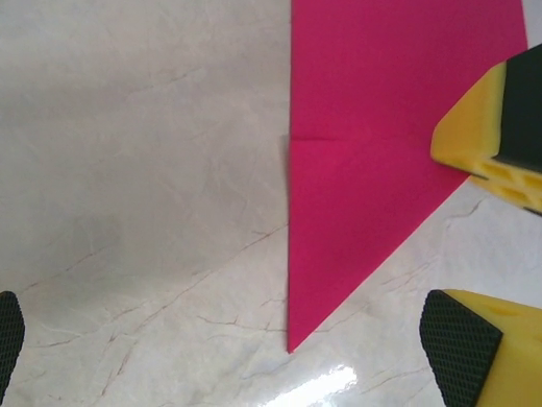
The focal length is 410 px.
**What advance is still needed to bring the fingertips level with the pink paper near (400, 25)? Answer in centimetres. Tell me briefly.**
15.5cm.

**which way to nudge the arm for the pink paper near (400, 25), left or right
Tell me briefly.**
Easy: right.

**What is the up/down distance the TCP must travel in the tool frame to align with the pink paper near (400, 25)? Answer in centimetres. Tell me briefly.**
Around 4.1cm up, I think.

